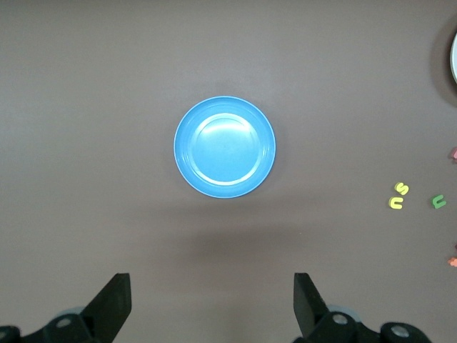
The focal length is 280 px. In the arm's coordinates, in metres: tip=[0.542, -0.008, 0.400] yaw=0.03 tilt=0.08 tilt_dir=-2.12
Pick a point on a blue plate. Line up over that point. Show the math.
Blue plate: pixel (224, 137)
Going straight down, the gripper lands at: (233, 175)
Offset right in the picture ≈ -0.017 m
Offset up in the picture ≈ 0.077 m
Picture right, in the arm's axes = (cos(yaw), sin(yaw)) = (cos(0.03), sin(0.03)) = (1.000, 0.030)
Picture up, in the arm's axes = (-sin(yaw), cos(yaw)) = (-0.030, 1.000)
Move = offset right * picture right + offset up * picture up = -0.017 * (1.000, 0.030) + 0.077 * (-0.030, 1.000) = (-0.019, 0.076) m
New position = tip + move = (0.542, -0.008) + (-0.019, 0.076) = (0.523, 0.068) m
Distance to move = sqrt((-0.019)^2 + 0.076^2) = 0.078 m
Already lined up (within 0.02 m)? 0.078 >= 0.02, so no
